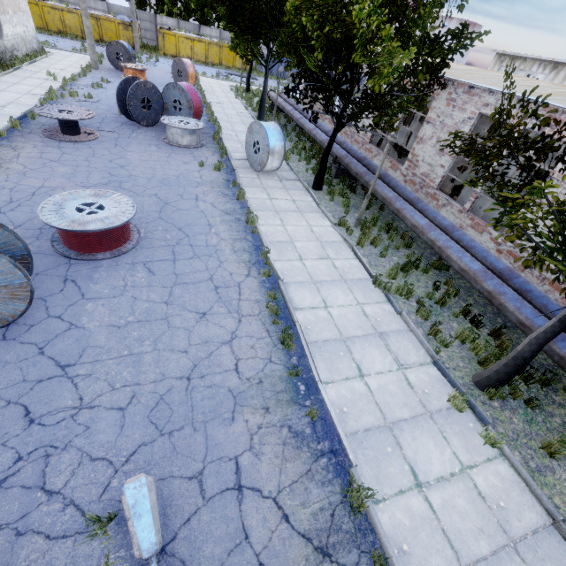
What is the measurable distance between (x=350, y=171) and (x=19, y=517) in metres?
14.3

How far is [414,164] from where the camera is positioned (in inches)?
548

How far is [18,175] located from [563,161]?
46.0ft

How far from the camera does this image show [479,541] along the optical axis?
422 cm

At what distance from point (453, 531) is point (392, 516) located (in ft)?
3.10

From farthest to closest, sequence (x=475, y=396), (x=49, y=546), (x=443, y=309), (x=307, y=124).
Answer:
(x=307, y=124) > (x=443, y=309) > (x=475, y=396) > (x=49, y=546)

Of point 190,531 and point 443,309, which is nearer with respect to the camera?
point 190,531

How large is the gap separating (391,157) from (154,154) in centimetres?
1211

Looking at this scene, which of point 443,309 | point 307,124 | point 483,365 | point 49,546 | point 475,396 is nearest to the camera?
point 49,546

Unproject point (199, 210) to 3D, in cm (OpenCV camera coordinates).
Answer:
(-289, -253, 980)

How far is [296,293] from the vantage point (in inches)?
296

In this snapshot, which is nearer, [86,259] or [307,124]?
[86,259]

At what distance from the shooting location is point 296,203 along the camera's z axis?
11641 millimetres

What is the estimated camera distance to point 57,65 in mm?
21719

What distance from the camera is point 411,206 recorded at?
10359 millimetres

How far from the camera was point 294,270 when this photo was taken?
27.2 feet

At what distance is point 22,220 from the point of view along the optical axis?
25.0ft

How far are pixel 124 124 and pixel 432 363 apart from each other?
690 inches

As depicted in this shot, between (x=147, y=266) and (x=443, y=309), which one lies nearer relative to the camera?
(x=147, y=266)

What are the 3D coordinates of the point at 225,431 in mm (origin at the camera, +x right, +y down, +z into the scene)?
(-962, 2460, 4699)

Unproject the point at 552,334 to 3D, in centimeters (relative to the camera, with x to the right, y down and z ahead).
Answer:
(497, 95, 522)

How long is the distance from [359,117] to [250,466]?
33.3ft

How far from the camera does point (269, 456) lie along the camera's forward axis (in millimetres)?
4543
